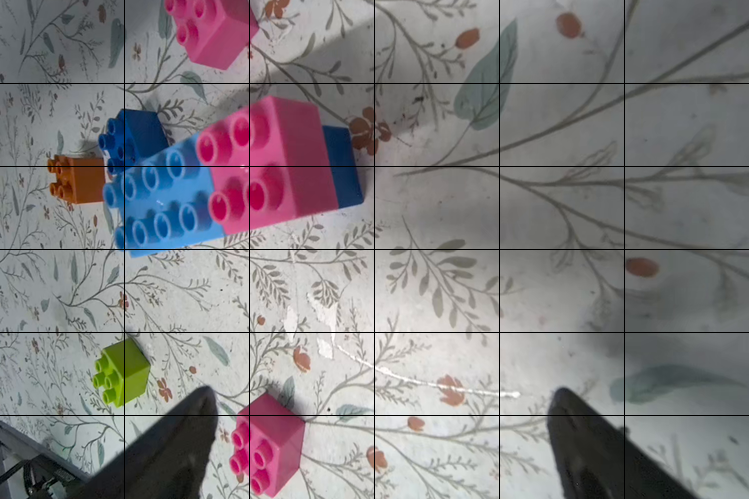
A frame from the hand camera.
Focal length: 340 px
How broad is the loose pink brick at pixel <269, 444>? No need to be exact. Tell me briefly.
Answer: 4 centimeters or so.
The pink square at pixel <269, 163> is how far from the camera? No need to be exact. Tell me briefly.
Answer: The camera is 9 centimeters from the pink square at pixel <269, 163>.
